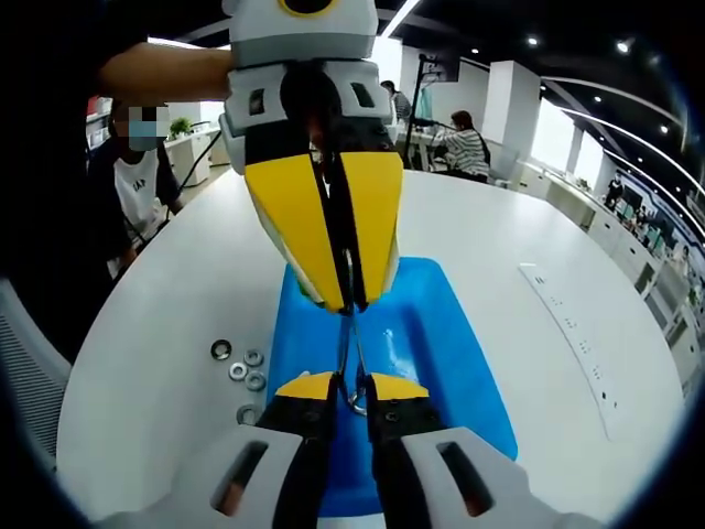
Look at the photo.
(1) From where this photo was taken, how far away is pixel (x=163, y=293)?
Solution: ~194 millimeters
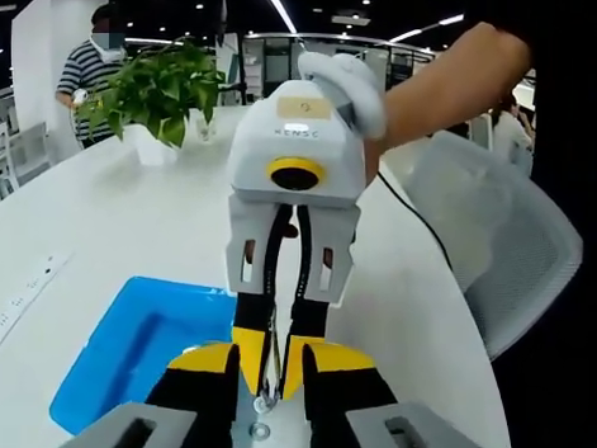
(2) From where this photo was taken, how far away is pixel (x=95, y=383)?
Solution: ~145 millimeters
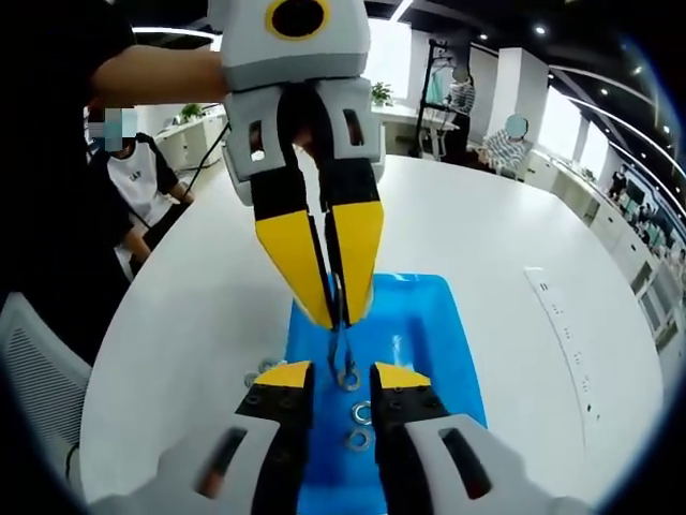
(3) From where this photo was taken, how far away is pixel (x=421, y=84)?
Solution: ~2758 millimeters
